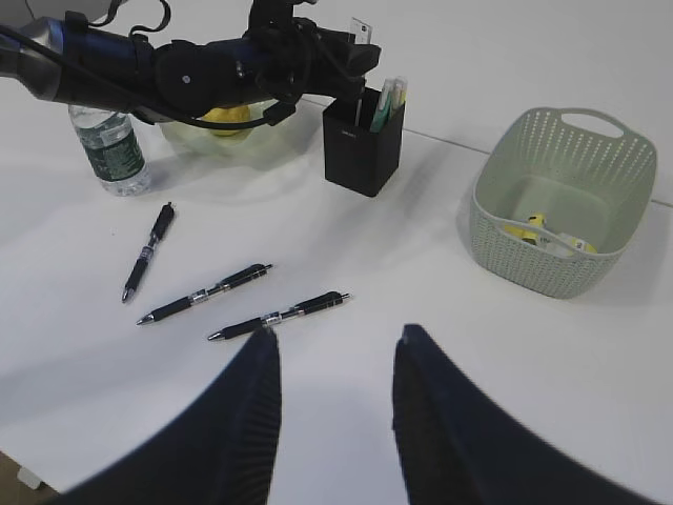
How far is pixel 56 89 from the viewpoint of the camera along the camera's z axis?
390mm

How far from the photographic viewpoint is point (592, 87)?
0.785 m

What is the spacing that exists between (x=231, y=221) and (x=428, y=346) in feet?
1.768

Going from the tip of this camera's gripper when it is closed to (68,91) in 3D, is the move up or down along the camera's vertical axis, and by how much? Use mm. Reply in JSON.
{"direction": "up", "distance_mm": 132}

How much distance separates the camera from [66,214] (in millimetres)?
636

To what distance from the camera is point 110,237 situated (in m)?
0.609

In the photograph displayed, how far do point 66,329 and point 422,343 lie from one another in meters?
0.517

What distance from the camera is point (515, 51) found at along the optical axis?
0.861 m

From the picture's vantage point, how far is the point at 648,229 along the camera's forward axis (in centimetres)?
59.8

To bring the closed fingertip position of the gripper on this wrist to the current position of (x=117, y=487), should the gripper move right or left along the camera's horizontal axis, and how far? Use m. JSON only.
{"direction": "left", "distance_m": 0.025}

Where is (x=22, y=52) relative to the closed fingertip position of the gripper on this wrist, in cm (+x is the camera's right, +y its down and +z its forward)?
(-22.5, -15.4, 25.1)

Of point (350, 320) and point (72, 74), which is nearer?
point (72, 74)

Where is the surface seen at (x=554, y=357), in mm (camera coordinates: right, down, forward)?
(206, 119, 494)

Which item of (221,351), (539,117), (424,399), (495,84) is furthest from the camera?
(495,84)

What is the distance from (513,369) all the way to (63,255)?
1.638ft

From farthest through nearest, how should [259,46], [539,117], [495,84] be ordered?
[495,84], [539,117], [259,46]

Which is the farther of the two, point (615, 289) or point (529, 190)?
point (529, 190)

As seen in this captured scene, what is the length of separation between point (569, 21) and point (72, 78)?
84.5 centimetres

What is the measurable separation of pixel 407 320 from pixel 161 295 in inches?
10.28

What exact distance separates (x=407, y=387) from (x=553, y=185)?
60.9 cm

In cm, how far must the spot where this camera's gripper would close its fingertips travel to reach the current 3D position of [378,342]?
39.7

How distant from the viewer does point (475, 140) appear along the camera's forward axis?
717 millimetres

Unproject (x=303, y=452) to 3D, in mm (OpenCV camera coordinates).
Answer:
(-29, 187, 439)

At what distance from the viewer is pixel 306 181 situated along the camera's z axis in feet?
2.195

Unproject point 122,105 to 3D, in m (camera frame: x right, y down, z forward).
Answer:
(-0.174, -0.102, 0.419)

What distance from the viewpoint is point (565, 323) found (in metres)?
0.519

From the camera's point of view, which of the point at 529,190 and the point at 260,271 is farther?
the point at 529,190
